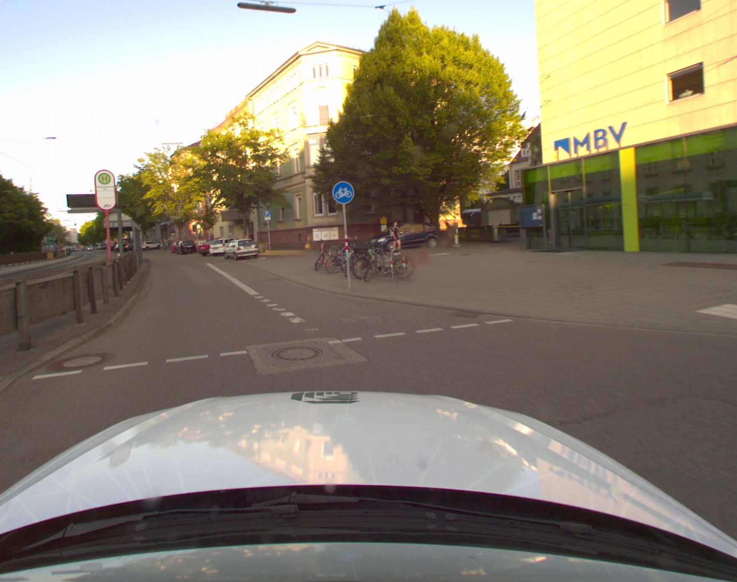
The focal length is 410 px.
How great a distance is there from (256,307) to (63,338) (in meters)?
3.94

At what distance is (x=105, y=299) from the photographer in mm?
9099

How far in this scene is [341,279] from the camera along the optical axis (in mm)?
13765

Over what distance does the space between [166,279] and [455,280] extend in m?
12.0

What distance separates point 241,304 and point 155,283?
24.6ft

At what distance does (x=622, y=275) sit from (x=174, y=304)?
1118 centimetres

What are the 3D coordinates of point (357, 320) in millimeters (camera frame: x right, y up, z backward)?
(-265, -513, -7659)

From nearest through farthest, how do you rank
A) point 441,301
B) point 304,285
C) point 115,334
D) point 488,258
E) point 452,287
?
1. point 115,334
2. point 441,301
3. point 452,287
4. point 304,285
5. point 488,258

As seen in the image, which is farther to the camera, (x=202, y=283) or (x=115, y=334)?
(x=202, y=283)

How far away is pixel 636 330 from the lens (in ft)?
21.8

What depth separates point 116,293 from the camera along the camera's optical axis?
10423 millimetres

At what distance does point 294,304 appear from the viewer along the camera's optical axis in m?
9.57

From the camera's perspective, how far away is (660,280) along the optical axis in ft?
33.5

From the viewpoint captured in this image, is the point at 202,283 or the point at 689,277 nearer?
the point at 689,277

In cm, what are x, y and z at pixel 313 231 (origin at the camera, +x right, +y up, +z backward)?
(-451, 461, -3159)

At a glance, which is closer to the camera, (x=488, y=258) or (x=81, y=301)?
(x=81, y=301)

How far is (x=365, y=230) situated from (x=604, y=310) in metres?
26.9

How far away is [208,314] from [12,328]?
3643mm

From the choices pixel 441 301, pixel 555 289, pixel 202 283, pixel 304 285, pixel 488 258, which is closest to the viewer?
pixel 441 301

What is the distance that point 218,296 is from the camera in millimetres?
11219

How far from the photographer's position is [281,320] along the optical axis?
7710 millimetres

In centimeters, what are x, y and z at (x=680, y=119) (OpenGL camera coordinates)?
(1295, 719, -1813)

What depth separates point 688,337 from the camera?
6302mm
